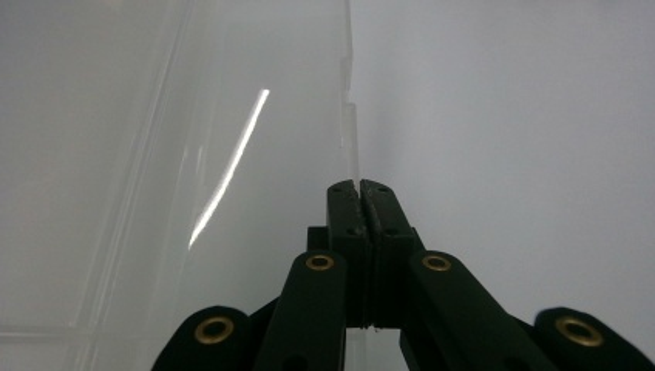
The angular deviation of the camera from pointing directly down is 25 degrees.
